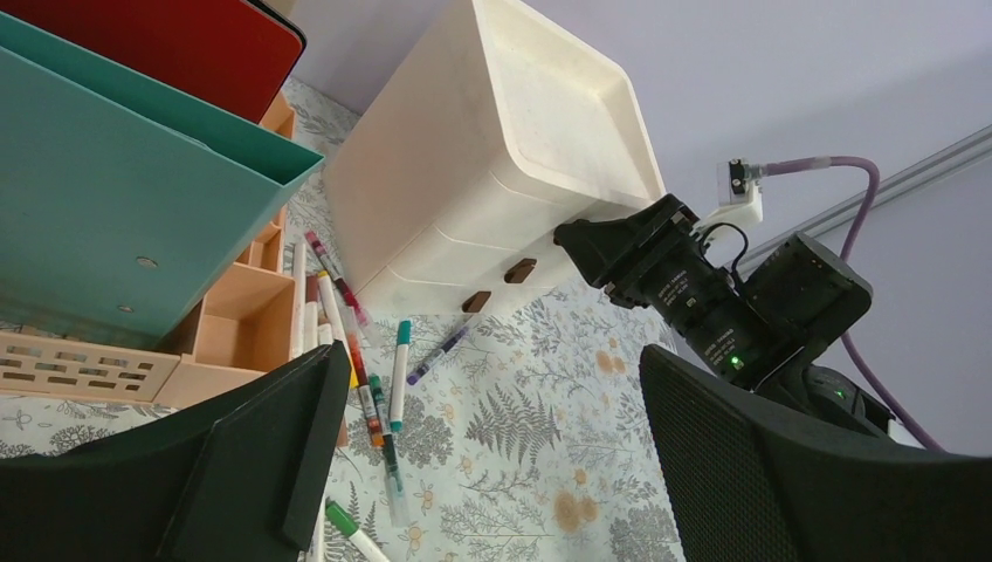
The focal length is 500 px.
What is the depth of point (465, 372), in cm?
59.2
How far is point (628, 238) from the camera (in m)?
0.432
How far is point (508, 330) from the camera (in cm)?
67.8
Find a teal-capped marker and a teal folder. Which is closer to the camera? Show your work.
Teal-capped marker: at (404, 324), depth ~ 55.5 cm
Teal folder: at (143, 176), depth ~ 16.5 cm
Compare the depths: 16.5 < 55.5
Closer to the camera: teal folder
